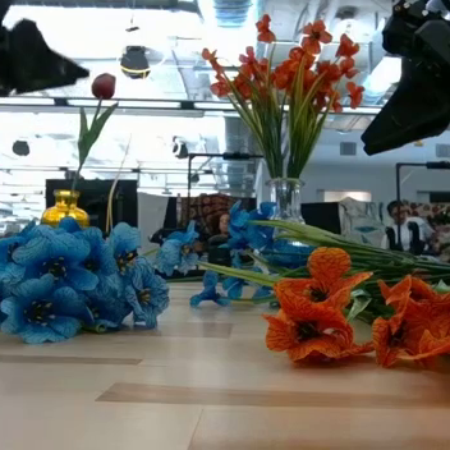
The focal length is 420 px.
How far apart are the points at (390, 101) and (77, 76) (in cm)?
38.4
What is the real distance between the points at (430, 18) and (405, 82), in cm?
5.7
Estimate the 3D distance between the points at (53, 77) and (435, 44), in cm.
42.2
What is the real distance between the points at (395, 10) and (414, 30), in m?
0.07
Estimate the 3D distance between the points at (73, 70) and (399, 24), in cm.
38.5
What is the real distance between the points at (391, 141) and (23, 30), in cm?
40.3
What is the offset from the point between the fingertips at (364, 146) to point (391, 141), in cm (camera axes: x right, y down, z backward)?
3.3, -0.9, -1.8
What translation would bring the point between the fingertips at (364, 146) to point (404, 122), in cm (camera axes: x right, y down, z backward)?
2.2, -1.3, 4.8
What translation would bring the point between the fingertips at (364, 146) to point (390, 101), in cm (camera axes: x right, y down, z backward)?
1.1, -3.3, 4.5
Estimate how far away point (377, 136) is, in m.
0.39
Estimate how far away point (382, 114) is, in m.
0.39
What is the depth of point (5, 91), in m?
0.56
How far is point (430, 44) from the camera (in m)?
0.32
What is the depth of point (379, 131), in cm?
38.9
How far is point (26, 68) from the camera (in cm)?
44.0
